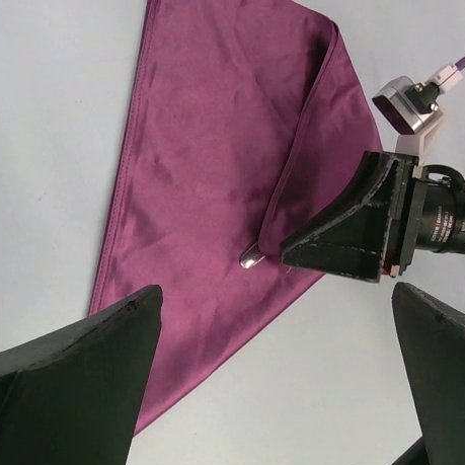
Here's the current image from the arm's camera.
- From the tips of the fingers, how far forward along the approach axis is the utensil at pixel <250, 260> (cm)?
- Approx. 13.8 centimetres.
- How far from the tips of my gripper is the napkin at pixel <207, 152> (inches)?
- Approx. 8.9 inches.
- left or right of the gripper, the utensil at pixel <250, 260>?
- Left.
